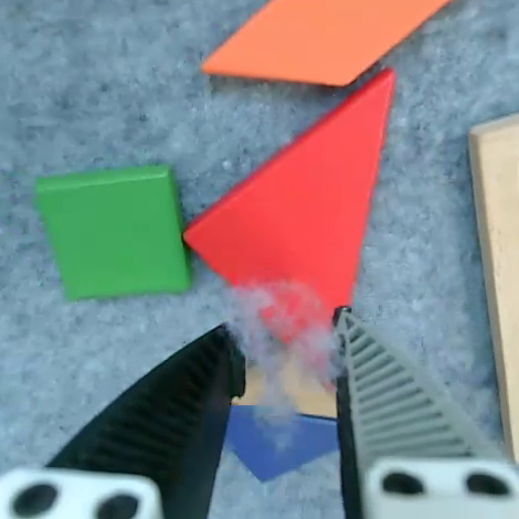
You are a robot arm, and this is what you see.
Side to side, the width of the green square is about 4 cm.
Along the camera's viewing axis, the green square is 13 cm out.
